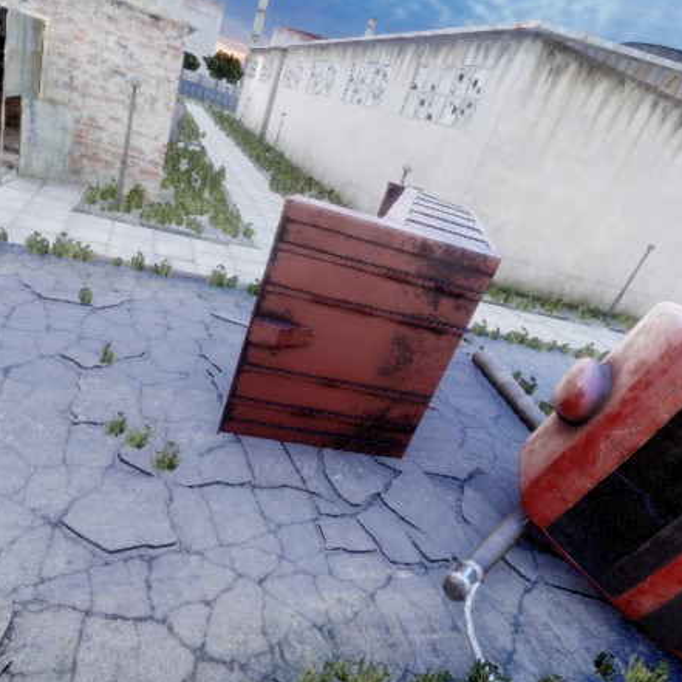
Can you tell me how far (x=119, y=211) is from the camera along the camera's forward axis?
43.3 ft

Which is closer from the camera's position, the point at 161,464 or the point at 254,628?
the point at 254,628

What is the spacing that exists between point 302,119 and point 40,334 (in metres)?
32.4

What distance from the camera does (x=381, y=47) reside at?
25.1 metres

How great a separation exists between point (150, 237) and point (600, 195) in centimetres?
1620

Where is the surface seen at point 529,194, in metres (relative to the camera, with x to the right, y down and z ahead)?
(6.54, -5.19, 18.24)

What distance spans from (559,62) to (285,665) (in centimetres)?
1814

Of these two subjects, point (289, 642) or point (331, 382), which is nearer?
point (289, 642)

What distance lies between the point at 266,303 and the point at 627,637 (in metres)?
5.44

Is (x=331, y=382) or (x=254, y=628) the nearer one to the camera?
(x=254, y=628)

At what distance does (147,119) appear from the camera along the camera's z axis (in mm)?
14078

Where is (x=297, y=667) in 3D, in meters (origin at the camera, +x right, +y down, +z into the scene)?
(-0.37, 2.65, 4.01)

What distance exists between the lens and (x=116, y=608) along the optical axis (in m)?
3.90

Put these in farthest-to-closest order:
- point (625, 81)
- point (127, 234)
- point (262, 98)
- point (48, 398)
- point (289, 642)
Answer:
1. point (262, 98)
2. point (625, 81)
3. point (127, 234)
4. point (48, 398)
5. point (289, 642)

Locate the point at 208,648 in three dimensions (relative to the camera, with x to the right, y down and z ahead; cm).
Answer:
(-109, 249, 391)

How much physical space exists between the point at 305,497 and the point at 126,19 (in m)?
13.7

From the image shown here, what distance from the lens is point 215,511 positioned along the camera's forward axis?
17.0 ft

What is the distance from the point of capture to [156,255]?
1116 cm

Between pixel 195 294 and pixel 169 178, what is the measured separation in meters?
9.92

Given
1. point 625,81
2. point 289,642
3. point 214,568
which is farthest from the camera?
point 625,81

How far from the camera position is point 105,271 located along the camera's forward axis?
9.47 m

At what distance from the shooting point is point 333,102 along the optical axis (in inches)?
1183

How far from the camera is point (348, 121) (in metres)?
27.4
